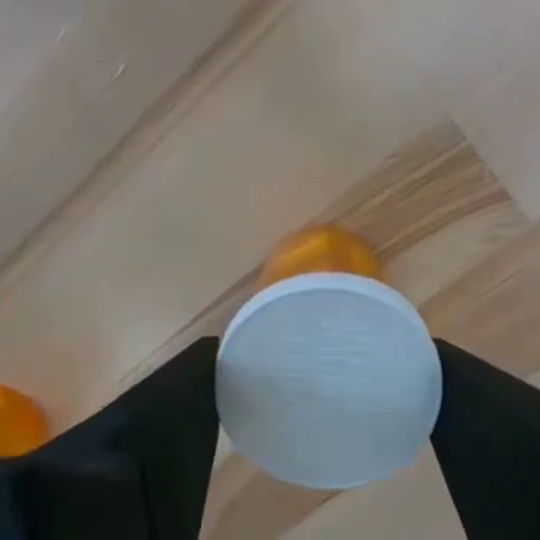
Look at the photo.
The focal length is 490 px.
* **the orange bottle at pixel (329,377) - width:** 4.3cm.
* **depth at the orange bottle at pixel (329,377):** 9.0cm.
